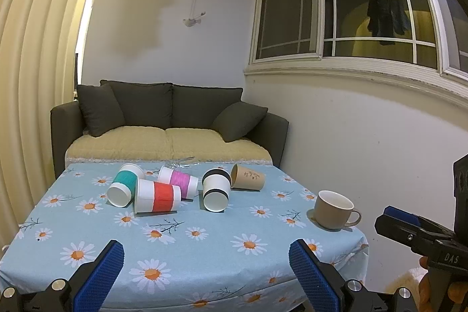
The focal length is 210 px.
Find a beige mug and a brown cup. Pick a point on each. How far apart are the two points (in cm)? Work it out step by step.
Beige mug: at (334, 209), depth ≈ 39.9 cm
Brown cup: at (246, 178), depth ≈ 55.4 cm
Gap across the image ≈ 19.0 cm
Depth gap = 55.4 − 39.9 = 15.5 cm
Straight-line distance = √(gap across the image² + depth gap²) = √(19.0² + 15.5²) = 24.5 cm
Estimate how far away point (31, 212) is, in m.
0.33
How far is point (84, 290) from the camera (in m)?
0.07
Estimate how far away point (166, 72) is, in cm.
143.6
